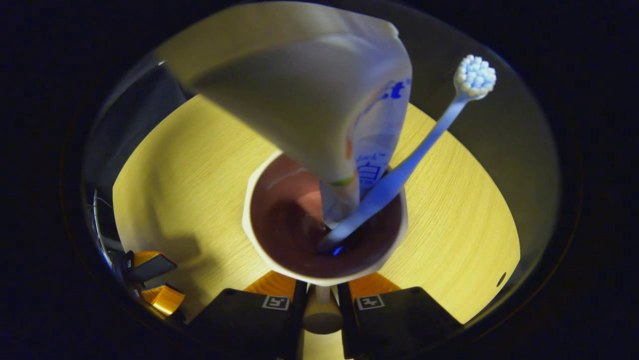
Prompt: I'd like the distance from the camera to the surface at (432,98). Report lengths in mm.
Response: 186 mm.

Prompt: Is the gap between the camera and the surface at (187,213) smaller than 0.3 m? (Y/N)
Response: Y.

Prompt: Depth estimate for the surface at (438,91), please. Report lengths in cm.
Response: 16.0 cm.

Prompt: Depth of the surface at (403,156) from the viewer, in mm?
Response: 193 mm.

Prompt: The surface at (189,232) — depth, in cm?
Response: 16.8 cm.

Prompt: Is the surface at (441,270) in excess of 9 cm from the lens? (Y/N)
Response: Y.

